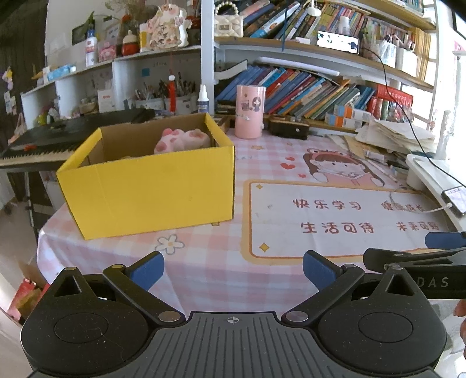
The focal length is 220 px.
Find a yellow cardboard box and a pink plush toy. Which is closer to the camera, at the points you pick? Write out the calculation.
Yellow cardboard box: pixel (151, 192), depth ≈ 26.1 cm
Pink plush toy: pixel (182, 140), depth ≈ 36.1 cm
Depths: 26.1 < 36.1
Closer: yellow cardboard box
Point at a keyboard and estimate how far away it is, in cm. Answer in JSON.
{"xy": [58, 134], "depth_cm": 64.7}
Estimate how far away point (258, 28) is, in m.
0.575
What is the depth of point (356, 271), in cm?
8.4
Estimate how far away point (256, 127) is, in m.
0.616
